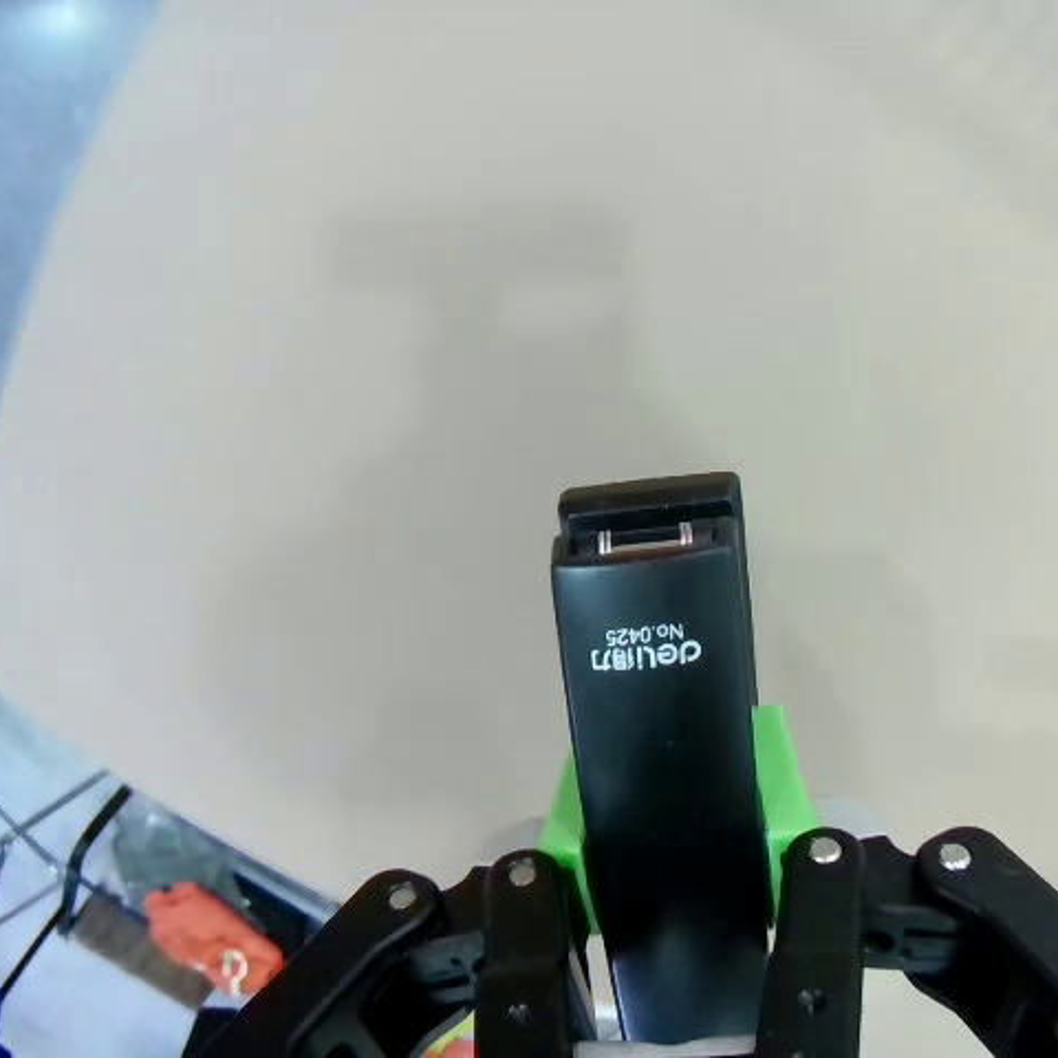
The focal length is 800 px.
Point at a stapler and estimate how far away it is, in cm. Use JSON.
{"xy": [657, 706], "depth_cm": 11.3}
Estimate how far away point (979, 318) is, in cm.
21.6
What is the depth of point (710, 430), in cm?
22.5
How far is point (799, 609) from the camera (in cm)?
24.5
